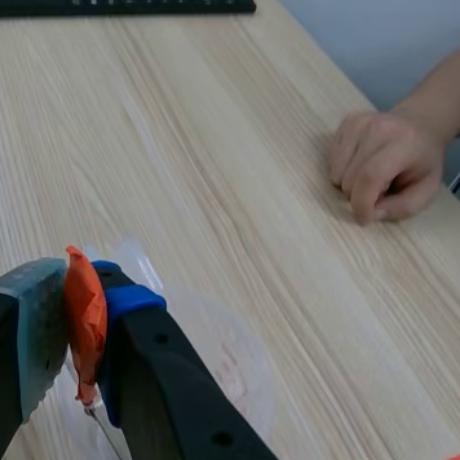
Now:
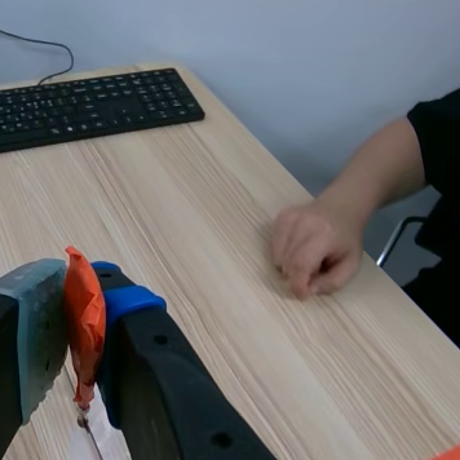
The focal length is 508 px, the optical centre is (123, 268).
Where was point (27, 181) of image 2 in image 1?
[36, 53]
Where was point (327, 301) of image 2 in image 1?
[393, 230]
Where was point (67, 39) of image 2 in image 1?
out of view
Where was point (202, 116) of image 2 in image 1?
[252, 9]
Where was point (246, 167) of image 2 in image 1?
[301, 71]
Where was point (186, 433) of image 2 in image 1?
on the gripper
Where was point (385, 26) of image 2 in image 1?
out of view
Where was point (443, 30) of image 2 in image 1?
out of view
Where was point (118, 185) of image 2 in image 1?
[146, 71]
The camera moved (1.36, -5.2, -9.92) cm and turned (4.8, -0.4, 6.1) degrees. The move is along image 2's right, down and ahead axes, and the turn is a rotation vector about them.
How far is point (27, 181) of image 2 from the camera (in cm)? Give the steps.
Same point in image 1: (36, 53)
Lens distortion: small
Without the rotation = (36, 53) rotated by (-4.8, 0.4, -6.1) degrees = (23, 112)
Disparity in y = 112 - 181 = -69 px
Pixels from centre = 112 - 268 = -156 px
Depth = (focal length * move down - pixels from centre * move ahead) / disparity = (508 * (-5.2) - (-156) * (-9.92)) / (-69) = (-2641.6 - 1547.52) / (-69) = -4189.12 / (-69) = 60.7 cm
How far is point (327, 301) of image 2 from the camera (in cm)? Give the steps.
Same point in image 1: (393, 230)
Lens distortion: small
Without the rotation = (393, 230) rotated by (-4.8, 0.4, -6.1) degrees = (393, 244)
Disparity in x = 393 - 327 = 66 px
Pixels from centre = 393 - 123 = 270 px
Depth = (focal length * move right - pixels from centre * move ahead) / disparity = (508 * 1.36 - 270 * (-9.92)) / 66 = (690.88 - (-2678.4)) / 66 = 3369.28 / 66 = 51.0 cm
